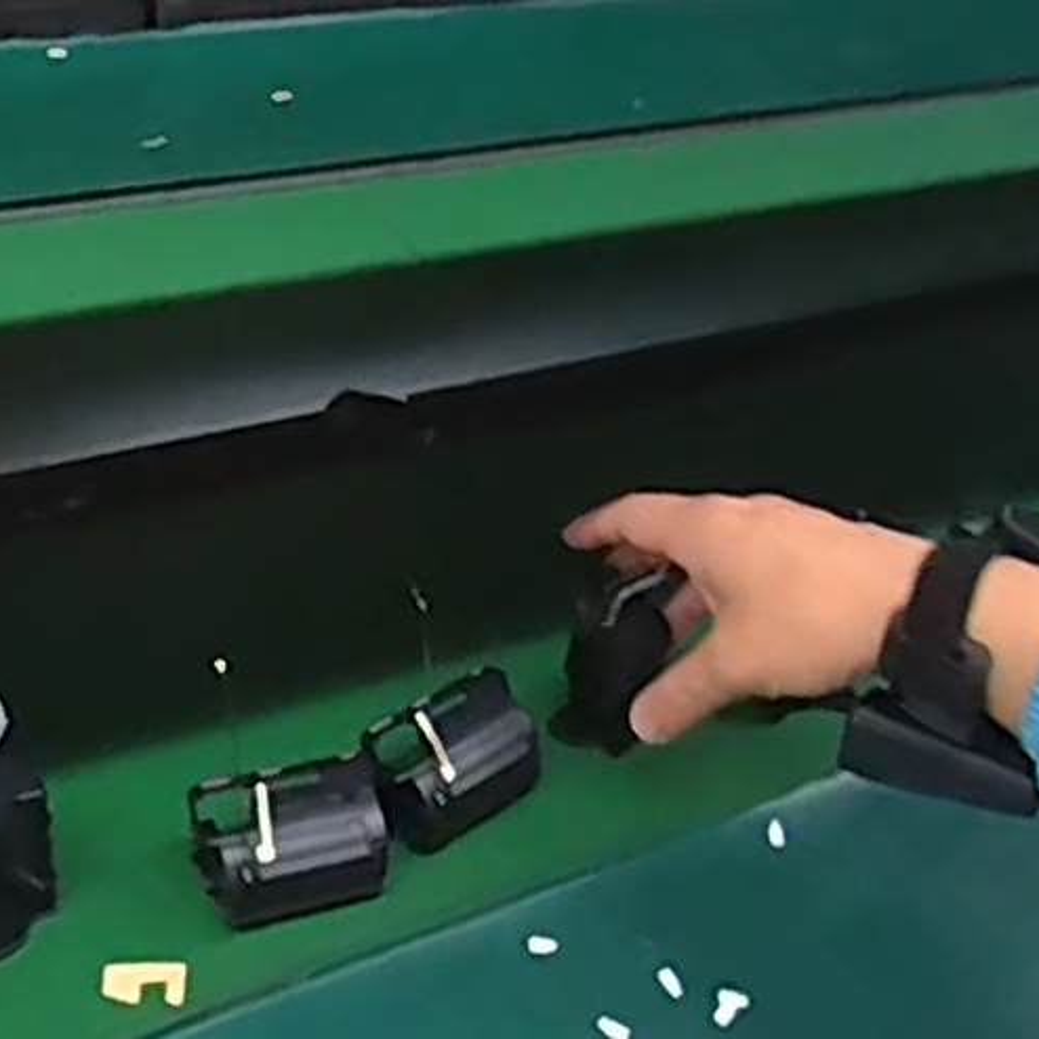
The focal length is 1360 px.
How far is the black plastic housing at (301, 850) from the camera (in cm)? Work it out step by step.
Opposite edges: (193, 862), (386, 822)
True size: about 7.6 cm
Size in pixels = sqrt((386 - 193)^2 + (862 - 822)^2) = 197 px
Depth = focal length * true size / size in pixels = 1360 * 7.6 / 197 = 52.5 cm
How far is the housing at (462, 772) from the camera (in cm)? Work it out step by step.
Opposite edges: (380, 800), (533, 720)
True size: about 7.1 cm
Size in pixels = sqrt((533 - 380)^2 + (800 - 720)^2) = 173 px
Depth = focal length * true size / size in pixels = 1360 * 7.1 / 173 = 55.8 cm
